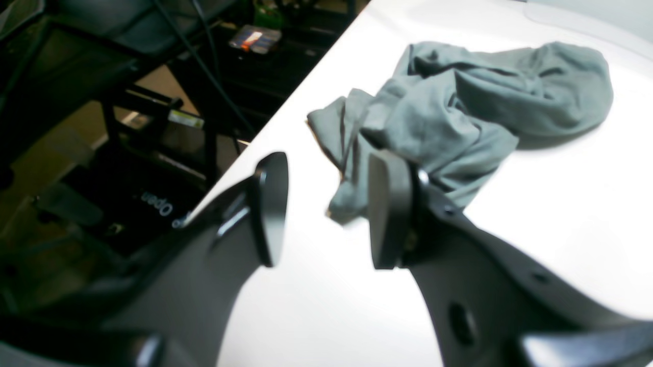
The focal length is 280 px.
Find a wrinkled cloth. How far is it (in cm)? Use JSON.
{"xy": [463, 101], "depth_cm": 30.1}
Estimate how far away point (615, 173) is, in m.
0.292
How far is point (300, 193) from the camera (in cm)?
32.7
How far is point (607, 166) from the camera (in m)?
0.298
